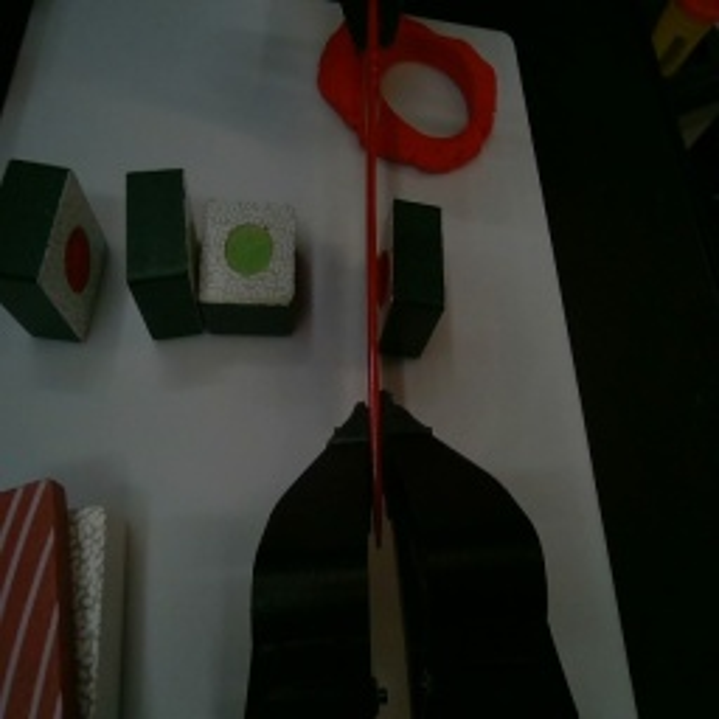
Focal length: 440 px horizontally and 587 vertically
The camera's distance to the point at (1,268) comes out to 5.2 inches.
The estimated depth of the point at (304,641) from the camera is 2.8 inches.
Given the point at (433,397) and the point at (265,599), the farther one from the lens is the point at (433,397).
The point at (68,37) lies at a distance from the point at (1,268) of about 4.5 inches.
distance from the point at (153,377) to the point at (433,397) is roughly 4.3 inches
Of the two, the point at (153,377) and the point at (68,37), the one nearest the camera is the point at (153,377).
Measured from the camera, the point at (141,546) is 5.9 inches away.
